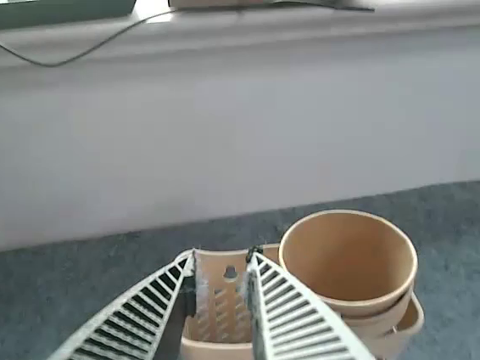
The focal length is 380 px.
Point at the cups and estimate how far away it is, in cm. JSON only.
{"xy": [348, 258], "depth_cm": 26.2}
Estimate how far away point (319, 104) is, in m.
0.446
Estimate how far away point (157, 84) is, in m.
0.393
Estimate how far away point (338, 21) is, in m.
0.347
